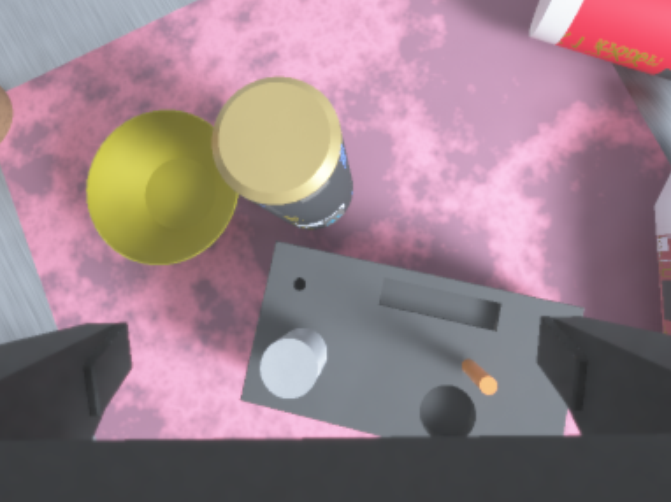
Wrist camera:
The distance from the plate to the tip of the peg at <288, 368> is 4 cm.
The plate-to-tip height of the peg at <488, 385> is 5 cm.
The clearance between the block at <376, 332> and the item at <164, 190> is 3 cm.
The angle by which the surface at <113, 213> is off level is 54 deg.
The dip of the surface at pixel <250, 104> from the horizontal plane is 0 deg.
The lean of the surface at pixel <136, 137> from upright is 34 deg.
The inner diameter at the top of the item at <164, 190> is 9 cm.
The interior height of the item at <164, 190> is 3 cm.
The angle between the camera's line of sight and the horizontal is 85 deg.
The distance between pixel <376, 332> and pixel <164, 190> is 17 cm.
